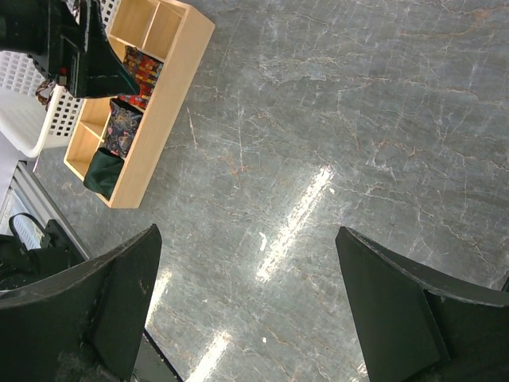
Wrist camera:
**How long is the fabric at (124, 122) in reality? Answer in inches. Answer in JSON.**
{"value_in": 2.8}

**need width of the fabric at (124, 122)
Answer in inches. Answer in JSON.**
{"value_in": 1.7}

